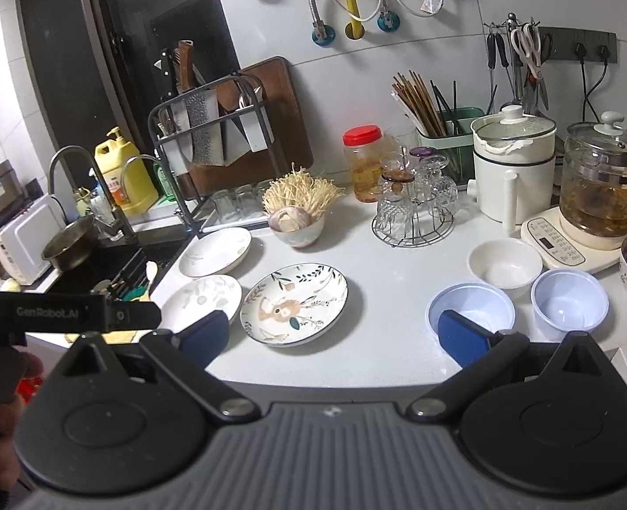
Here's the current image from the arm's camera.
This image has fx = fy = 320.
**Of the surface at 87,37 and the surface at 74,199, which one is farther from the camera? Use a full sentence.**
Between the surface at 74,199 and the surface at 87,37, the more distant from the lens is the surface at 74,199.

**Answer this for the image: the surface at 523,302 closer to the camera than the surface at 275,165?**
yes

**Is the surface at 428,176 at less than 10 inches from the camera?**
no

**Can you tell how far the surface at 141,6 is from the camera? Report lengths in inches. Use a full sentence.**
The distance from the camera to the surface at 141,6 is 29.3 inches.

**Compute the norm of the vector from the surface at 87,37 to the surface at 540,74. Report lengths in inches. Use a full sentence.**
The direct distance between the surface at 87,37 and the surface at 540,74 works out to 57.7 inches.

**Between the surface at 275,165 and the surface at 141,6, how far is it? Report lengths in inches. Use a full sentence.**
The estimated distance from the surface at 275,165 to the surface at 141,6 is 32.0 inches.

